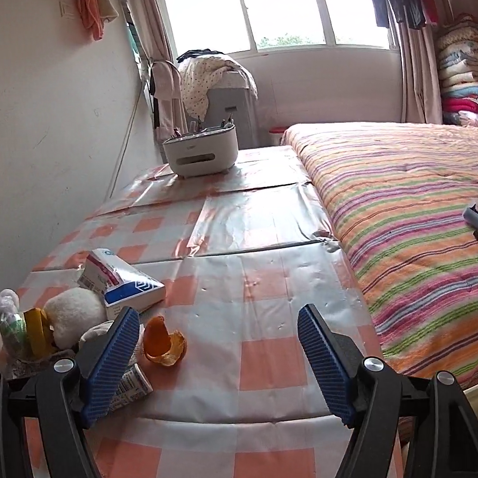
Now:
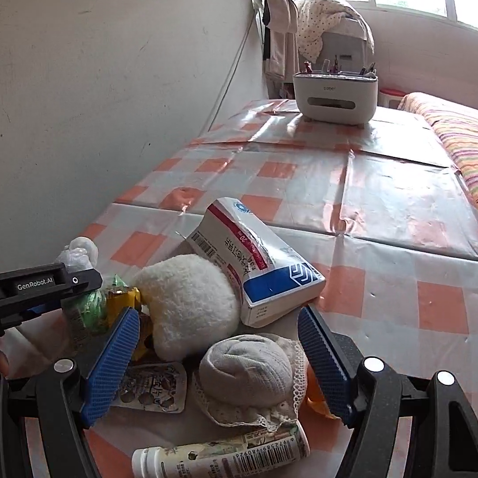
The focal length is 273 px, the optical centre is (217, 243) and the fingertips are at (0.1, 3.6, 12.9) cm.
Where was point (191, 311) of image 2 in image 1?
[72, 314]
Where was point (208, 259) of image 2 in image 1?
[90, 290]
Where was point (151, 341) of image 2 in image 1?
[55, 341]
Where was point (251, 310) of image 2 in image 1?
[108, 309]
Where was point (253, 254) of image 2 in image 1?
[110, 277]
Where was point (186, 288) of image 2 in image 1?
[69, 302]
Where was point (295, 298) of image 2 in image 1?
[144, 300]
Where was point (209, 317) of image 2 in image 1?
[83, 315]
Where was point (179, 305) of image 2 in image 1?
[65, 312]
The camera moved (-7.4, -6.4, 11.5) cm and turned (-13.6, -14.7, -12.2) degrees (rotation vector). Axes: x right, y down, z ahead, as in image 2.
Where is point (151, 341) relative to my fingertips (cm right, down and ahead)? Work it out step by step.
Same point in image 1: (55, 341)
Lens distortion: too large to triangulate
Estimated depth ≈ 19.6 cm
Right of the camera ≈ -5.0 cm
Down from the camera ≈ 7.6 cm
From the fingertips = (right, down, depth) − fingertips = (-5.0, 7.6, 19.6) − (0.1, 3.6, 12.9) = (-5.1, 4.0, 6.7) cm
Would the fingertips close on that exact spot? no
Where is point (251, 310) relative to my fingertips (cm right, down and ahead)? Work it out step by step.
Same point in image 1: (108, 309)
Lens distortion: noticeable, but triangulation still works here
Corrected for the turn = (108, 309) rotated by (13.6, 14.7, 12.2) degrees = (181, 226)
Disparity in y = 226 − 310 = -84 px
Pixels from centre = 226 − 243 = -17 px
Depth = (focal length × move down − pixels from centre × move ahead) ÷ disparity = (273 × (-6.4) − (-17) × 11.5) ÷ (-84) = (-1747.2 − (-195.5)) ÷ (-84) = -1551.7 ÷ (-84) = 18.5 cm
Right of the camera ≈ 2.4 cm
Down from the camera ≈ 4.7 cm
From the fingertips = (right, down, depth) − fingertips = (2.4, 4.7, 18.5) − (0.1, 3.6, 12.9) = (2.3, 1.1, 5.6) cm
Would the fingertips close on that exact spot? no
